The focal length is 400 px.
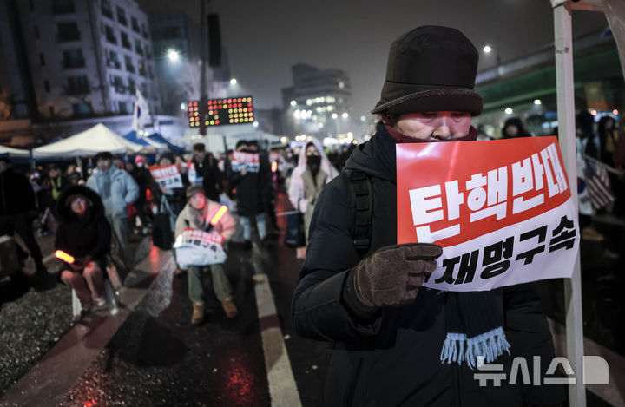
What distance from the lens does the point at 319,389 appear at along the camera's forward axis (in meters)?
3.41

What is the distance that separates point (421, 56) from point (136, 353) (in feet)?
14.0

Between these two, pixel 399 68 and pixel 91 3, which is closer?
pixel 399 68

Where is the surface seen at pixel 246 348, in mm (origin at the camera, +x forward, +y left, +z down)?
(4250, 700, 1527)

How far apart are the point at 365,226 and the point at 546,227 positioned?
634mm

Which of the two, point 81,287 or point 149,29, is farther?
point 149,29

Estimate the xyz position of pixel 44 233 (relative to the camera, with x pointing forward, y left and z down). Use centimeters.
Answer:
(1195, 794, 87)

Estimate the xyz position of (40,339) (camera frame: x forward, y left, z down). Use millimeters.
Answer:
(4836, 3262, 1634)

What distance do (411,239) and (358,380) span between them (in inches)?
21.8

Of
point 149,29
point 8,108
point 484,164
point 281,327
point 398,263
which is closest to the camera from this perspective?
point 398,263

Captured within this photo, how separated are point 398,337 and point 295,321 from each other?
0.37 meters

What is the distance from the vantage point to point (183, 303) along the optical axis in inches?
223

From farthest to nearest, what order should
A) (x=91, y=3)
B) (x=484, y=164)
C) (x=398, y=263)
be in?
(x=91, y=3) → (x=484, y=164) → (x=398, y=263)

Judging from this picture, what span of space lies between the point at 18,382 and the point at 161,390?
1.54 m

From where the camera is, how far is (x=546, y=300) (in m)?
4.81

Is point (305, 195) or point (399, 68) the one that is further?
point (305, 195)

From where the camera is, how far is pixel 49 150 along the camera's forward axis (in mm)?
12508

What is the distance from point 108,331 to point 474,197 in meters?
4.98

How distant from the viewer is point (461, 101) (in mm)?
1325

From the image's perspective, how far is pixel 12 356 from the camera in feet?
14.6

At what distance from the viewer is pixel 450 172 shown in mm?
1283

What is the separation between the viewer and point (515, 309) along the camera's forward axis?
158 cm

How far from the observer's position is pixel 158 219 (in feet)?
22.3
